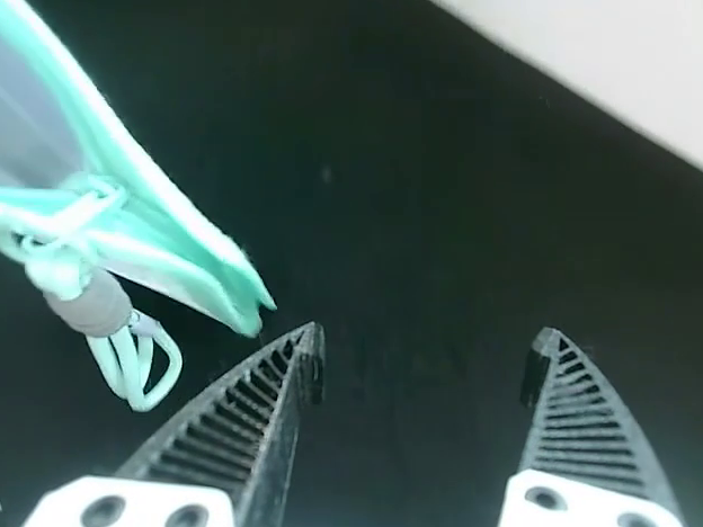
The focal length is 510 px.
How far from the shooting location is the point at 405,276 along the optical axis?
0.340 meters

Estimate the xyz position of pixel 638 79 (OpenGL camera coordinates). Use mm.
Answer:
(216, 139, -379)

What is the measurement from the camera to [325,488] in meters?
0.280

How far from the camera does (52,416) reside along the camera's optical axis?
280 mm

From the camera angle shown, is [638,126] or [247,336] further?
[638,126]

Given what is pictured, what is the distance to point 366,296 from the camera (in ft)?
1.084

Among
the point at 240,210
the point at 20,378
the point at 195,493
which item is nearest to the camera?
the point at 195,493

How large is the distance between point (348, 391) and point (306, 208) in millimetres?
130

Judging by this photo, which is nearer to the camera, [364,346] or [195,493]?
[195,493]

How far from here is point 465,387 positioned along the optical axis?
1.025 feet

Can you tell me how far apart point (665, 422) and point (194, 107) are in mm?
389

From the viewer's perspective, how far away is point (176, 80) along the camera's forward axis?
393 mm

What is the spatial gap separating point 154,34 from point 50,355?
0.263 meters

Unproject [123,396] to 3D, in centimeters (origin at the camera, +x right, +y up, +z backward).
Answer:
(-12.7, -7.4, -28.7)

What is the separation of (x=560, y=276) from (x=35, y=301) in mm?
337

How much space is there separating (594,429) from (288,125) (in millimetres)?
337

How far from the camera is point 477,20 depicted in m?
0.435

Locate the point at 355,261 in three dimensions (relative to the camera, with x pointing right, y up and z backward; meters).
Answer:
(0.003, 0.001, -0.341)

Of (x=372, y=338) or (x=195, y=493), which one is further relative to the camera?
(x=372, y=338)

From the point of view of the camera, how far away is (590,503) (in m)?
0.075

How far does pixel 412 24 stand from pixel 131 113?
24.4 cm

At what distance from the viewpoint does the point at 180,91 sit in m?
0.389

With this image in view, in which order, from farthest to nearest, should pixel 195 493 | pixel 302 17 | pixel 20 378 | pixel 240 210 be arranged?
pixel 302 17 > pixel 240 210 > pixel 20 378 > pixel 195 493
